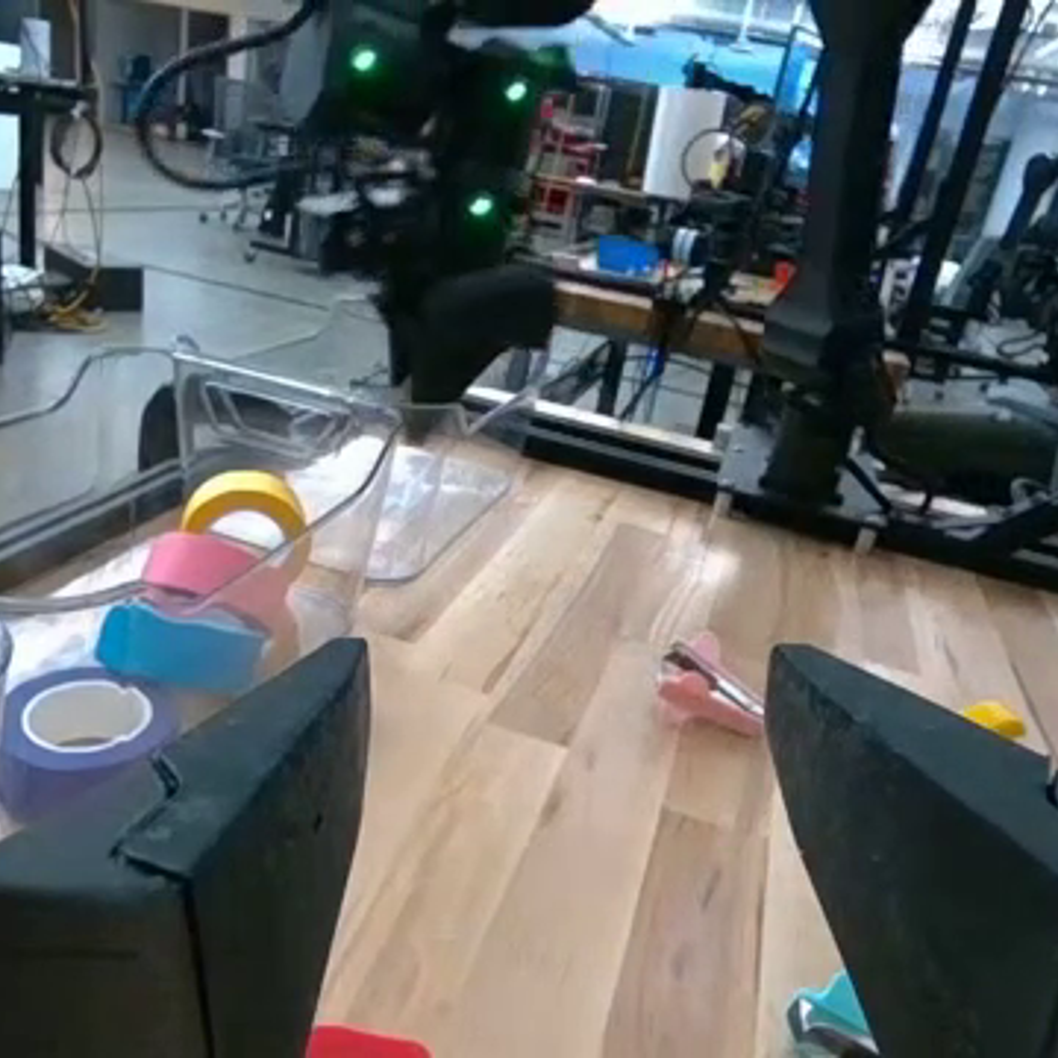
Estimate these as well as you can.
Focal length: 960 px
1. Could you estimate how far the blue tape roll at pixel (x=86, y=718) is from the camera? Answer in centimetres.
33.5
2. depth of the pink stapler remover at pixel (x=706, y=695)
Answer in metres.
0.455
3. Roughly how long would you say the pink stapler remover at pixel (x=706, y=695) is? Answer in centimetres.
5.4
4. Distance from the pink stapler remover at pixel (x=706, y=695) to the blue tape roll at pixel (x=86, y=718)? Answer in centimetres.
27.4
